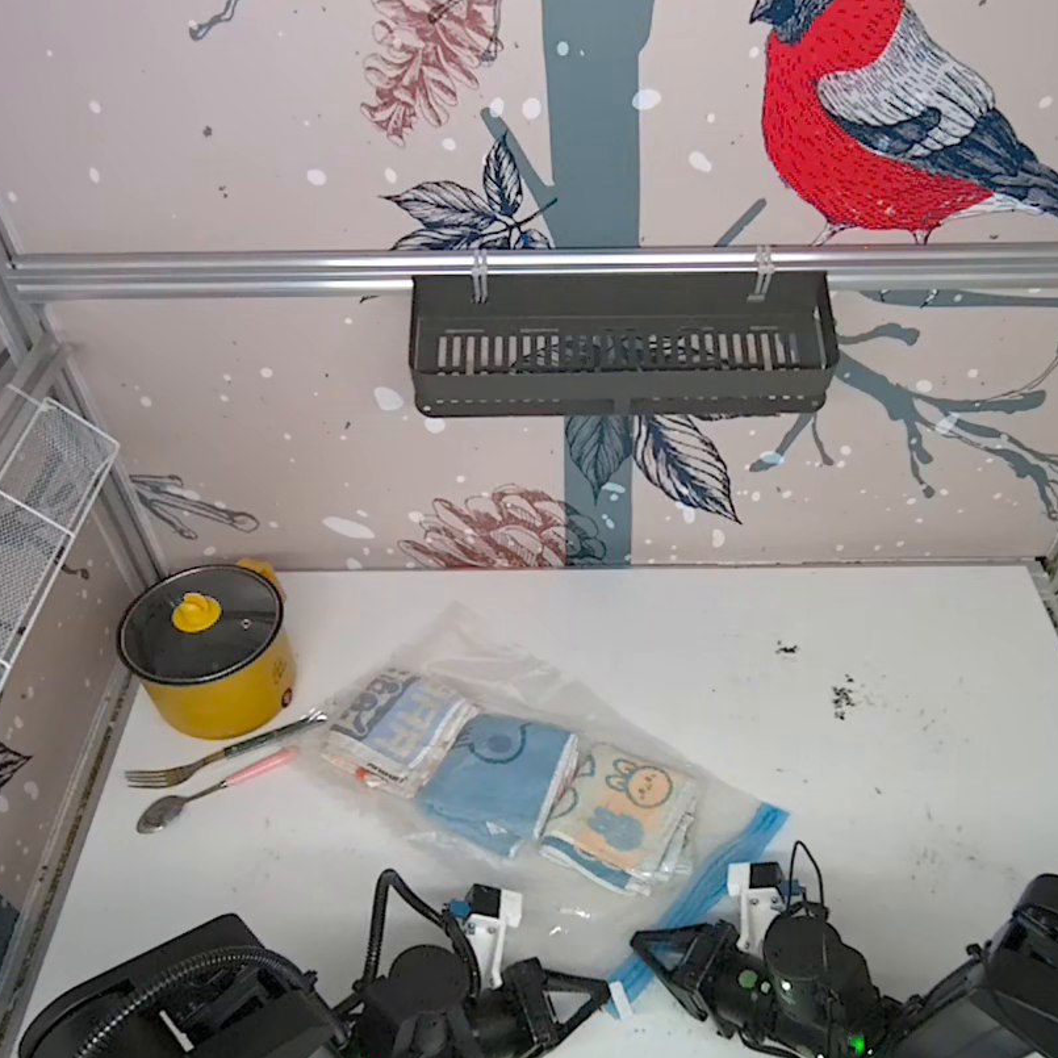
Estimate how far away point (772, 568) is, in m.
1.265
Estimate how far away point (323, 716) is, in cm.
106.4
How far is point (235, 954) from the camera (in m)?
0.521
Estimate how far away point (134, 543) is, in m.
1.203
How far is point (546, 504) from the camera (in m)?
1.208
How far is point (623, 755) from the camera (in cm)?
103.2
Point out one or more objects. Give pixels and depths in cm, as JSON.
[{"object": "yellow electric pot", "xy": [208, 643], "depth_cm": 109.0}, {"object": "black hanging wire basket", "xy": [486, 345], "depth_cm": 95.0}, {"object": "green handled fork", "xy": [137, 774], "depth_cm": 103.4}, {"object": "pink handled spoon", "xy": [161, 812], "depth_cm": 101.4}, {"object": "glass lid yellow knob", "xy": [183, 624], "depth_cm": 100.4}]
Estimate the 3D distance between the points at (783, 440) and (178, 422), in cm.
71.2
